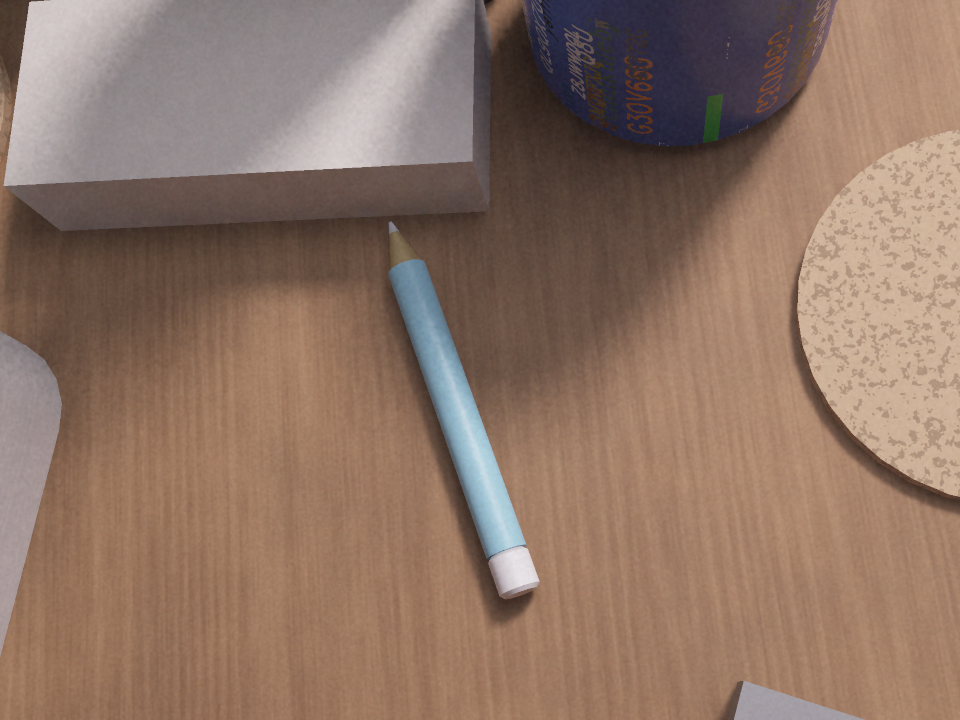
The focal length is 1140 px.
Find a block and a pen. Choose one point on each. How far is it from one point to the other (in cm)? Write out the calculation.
Block: at (250, 111), depth ≈ 28.4 cm
Pen: at (460, 422), depth ≈ 27.5 cm
Offset in the image plane ≈ 9.3 cm
Depth offset = 28.4 − 27.5 = 0.9 cm
Distance = √(offset in the image plane² + depth offset²) = √(9.3² + 0.9²) = 9.3 cm
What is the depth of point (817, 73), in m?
0.298
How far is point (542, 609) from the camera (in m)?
0.270
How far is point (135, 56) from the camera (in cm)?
29.4
